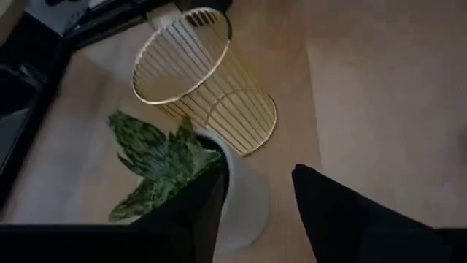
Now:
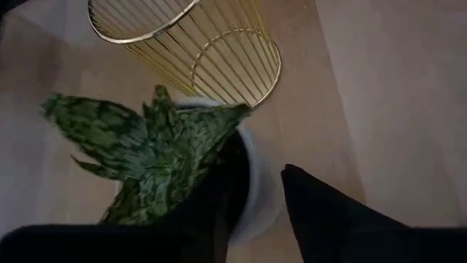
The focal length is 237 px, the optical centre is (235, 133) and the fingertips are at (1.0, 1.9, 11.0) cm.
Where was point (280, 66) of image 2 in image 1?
[276, 120]
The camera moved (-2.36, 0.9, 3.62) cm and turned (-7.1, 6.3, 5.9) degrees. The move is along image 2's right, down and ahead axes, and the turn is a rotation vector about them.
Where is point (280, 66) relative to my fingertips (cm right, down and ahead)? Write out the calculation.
Match in image 1: (276, 120)
Lens distortion: small
Corrected for the turn = (276, 120) rotated by (7.1, -6.3, -5.9) degrees = (247, 88)
Disparity in x = 247 − 280 = -33 px
Pixels from centre = 247 − 235 = 12 px
Depth = (focal length × move right − pixels from centre × move ahead) ÷ disparity = (237 × (-2.36) − 12 × 3.62) ÷ (-33) = (-559.32 − 43.44) ÷ (-33) = -602.76 ÷ (-33) = 18.3 cm
Right of the camera = (x − centre x) × depth ÷ focal length = (280 − 235) × 18.3 ÷ 237 = 3.5 cm
Down from the camera = (y − centre y) × depth ÷ focal length = (66 − 133) × 18.3 ÷ 237 = -5.2 cm
From the fingertips = (right, down, depth) − fingertips = (3.5, -5.2, 18.3) − (1.0, 1.9, 11.0) = (2.5, -7.1, 7.3) cm
Is that point where the fingertips would close? no
